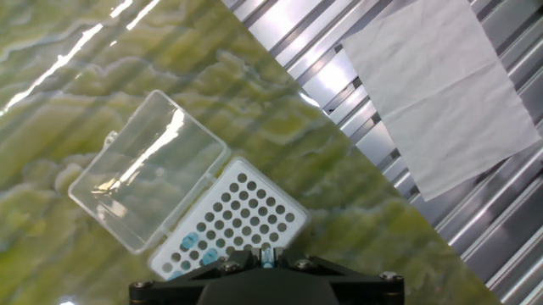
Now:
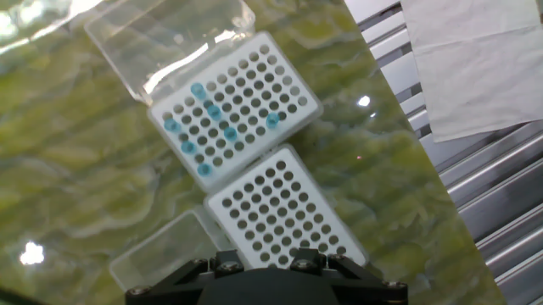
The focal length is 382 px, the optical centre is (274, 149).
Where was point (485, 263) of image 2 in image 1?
[500, 301]
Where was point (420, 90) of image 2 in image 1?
[399, 154]
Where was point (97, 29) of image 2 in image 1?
[80, 183]
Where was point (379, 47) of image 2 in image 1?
[349, 124]
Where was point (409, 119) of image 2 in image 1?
[395, 186]
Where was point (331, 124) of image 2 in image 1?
[323, 211]
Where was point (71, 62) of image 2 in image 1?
[65, 221]
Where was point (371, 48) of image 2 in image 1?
[341, 128]
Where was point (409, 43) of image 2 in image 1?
[377, 113]
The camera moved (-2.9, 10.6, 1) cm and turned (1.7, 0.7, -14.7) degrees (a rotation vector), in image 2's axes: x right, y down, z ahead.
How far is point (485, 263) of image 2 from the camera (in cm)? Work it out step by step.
Match in image 1: (500, 301)
Lens distortion: small
With the camera's turn undone = (500, 301) rotated by (-1.7, -0.7, 14.7) degrees = (449, 366)
Parallax in y = 366 - 263 = 103 px
Pixels from centre = 366 - 149 = 217 px
Depth = (focal length * move down - pixels from centre * move ahead) / parallax = (382 * 10.6 - 217 * 1) / 103 = (4049.2 - 217) / 103 = 3832.2 / 103 = 37.2 cm
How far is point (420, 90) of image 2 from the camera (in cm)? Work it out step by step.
Match in image 1: (399, 154)
Lens distortion: small
With the camera's turn undone = (399, 154) rotated by (-1.7, -0.7, 14.7) degrees = (387, 196)
Parallax in y = 196 - 90 = 106 px
Pixels from centre = 196 - 149 = 47 px
Depth = (focal length * move down - pixels from centre * move ahead) / parallax = (382 * 10.6 - 47 * 1) / 106 = (4049.2 - 47) / 106 = 4002.2 / 106 = 37.8 cm
